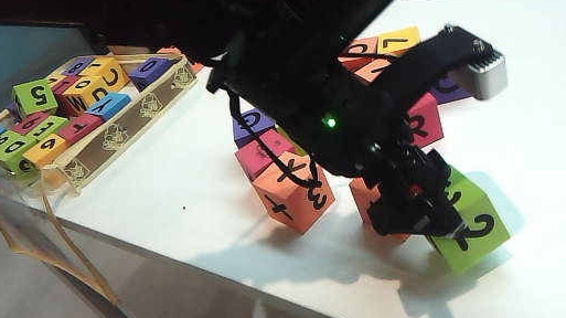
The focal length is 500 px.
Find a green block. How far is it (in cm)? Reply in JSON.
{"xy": [33, 96], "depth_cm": 81.4}
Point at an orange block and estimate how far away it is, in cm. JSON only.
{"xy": [294, 204], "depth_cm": 46.2}
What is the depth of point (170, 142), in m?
0.70
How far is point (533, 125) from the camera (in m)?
0.49
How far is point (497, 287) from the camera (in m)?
0.38
